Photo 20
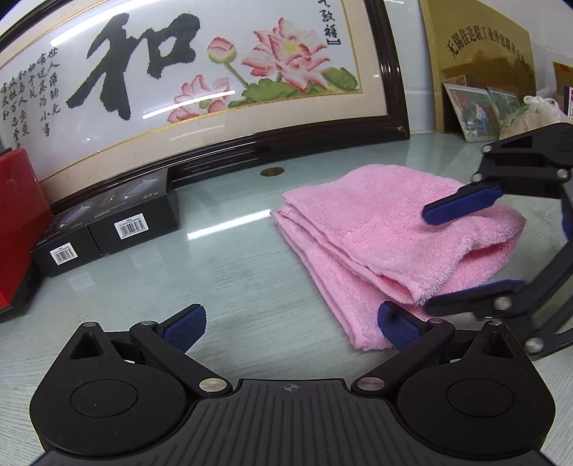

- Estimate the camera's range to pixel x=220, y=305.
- 19.0 cm.
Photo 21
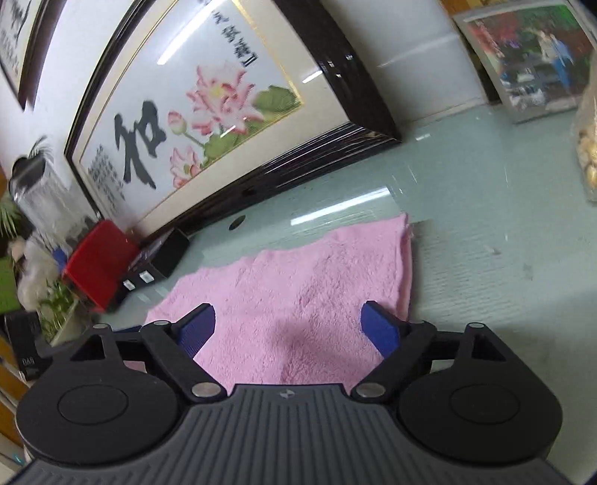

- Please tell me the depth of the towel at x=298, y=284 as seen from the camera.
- 21.0 cm.
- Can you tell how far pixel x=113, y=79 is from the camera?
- 42.7 cm.
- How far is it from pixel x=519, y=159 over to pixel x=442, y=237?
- 10.9 cm.
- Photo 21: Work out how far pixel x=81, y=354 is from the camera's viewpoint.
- 6.5 cm.
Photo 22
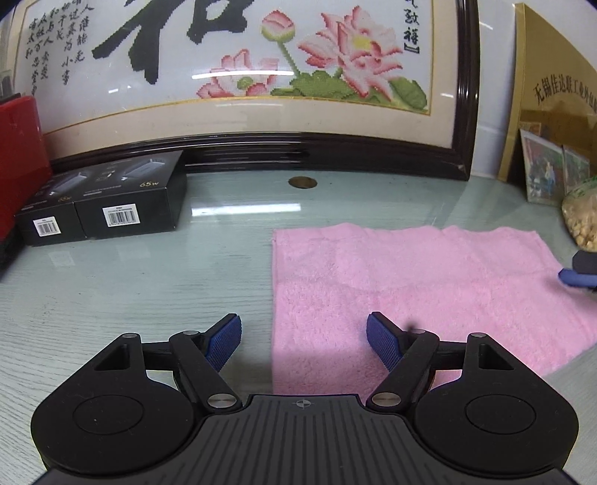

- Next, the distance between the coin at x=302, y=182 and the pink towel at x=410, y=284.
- 19.7 cm.
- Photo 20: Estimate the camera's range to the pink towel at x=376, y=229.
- 19.8 cm.
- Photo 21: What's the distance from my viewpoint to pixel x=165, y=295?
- 42.1 cm.
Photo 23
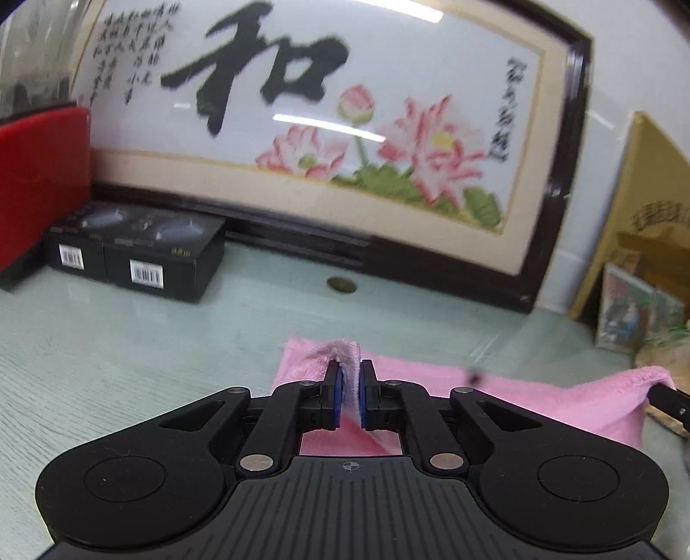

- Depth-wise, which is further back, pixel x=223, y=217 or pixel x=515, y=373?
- Pixel x=223, y=217.
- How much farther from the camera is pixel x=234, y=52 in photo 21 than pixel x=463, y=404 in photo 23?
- 22.8 cm.
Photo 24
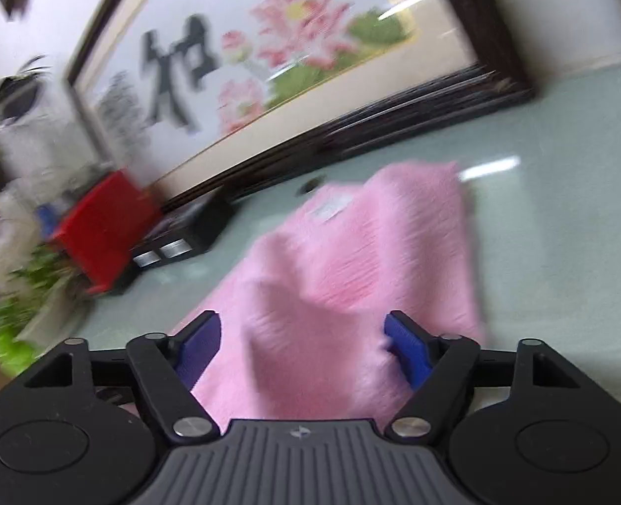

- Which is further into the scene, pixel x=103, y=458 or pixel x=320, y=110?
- Pixel x=320, y=110.
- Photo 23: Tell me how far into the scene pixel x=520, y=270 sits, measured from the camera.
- 40.2 cm.
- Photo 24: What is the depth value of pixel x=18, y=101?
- 47.6 cm.
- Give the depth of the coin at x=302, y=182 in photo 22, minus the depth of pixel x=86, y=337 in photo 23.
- 13.7 cm.
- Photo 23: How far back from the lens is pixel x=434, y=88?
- 32.5 cm.
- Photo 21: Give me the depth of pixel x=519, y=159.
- 16.6 cm.
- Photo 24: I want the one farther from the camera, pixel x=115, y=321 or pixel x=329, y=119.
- Pixel x=115, y=321.
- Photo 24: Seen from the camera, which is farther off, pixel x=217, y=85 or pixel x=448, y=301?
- Pixel x=217, y=85.
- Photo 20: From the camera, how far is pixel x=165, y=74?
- 31.2 cm.
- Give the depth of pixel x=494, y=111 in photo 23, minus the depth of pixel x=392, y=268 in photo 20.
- 17.9 cm.
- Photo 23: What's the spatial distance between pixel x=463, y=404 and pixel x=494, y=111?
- 38.7 cm.
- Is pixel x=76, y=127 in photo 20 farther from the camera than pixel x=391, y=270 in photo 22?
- Yes.
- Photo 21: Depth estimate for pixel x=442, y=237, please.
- 17.5 cm.
